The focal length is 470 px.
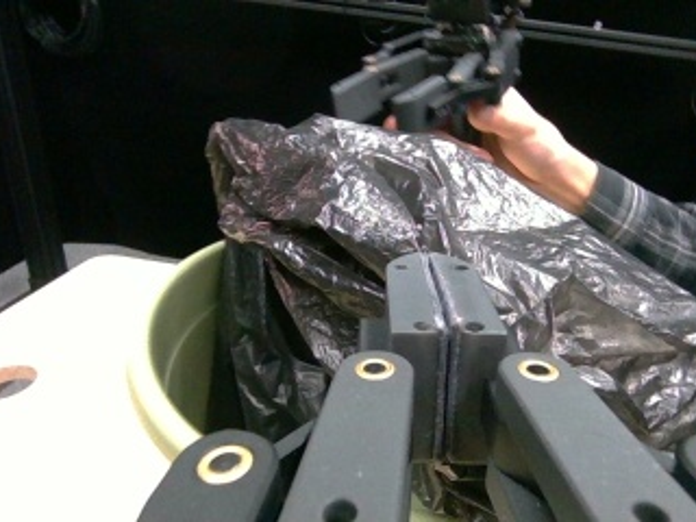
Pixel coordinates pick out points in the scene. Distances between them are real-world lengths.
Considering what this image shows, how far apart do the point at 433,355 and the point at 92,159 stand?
68.47 inches

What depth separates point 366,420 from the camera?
0.062 metres

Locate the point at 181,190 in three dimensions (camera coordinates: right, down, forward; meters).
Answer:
(-0.532, -0.228, 1.564)

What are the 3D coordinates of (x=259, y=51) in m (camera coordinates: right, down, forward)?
(-0.239, -0.576, 1.314)

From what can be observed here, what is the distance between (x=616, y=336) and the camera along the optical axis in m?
0.154

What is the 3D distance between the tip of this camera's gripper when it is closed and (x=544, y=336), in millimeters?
63

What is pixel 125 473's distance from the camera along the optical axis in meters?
0.360

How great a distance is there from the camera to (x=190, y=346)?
0.769 ft

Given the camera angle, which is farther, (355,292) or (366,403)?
(355,292)

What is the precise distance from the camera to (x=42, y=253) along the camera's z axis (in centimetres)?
153.1

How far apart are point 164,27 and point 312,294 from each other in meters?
1.424

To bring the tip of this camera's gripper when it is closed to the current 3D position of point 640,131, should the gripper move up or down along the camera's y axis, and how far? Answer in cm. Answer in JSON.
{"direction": "up", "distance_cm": 35.3}

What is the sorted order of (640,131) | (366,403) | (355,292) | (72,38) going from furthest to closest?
(72,38), (640,131), (355,292), (366,403)

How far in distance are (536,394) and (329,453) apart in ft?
0.100

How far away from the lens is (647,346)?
154 millimetres

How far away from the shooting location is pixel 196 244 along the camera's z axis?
1651mm

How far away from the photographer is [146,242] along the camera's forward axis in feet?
5.538

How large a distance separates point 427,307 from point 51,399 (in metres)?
0.439

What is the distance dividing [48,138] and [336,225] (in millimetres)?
1716

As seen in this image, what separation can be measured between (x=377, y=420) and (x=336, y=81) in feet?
4.433

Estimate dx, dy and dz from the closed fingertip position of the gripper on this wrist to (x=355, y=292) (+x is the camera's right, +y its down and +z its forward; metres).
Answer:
(-0.016, 0.004, 0.054)

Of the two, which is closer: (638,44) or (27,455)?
(27,455)

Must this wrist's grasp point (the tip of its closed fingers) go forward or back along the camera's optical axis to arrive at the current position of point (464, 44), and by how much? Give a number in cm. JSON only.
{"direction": "forward", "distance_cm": 18.8}

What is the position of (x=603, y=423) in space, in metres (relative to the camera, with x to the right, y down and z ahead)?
(0.033, 0.021, 0.059)

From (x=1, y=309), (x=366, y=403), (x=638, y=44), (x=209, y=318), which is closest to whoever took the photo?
(x=366, y=403)

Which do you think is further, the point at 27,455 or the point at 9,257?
the point at 9,257

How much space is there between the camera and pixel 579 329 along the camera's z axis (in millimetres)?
155
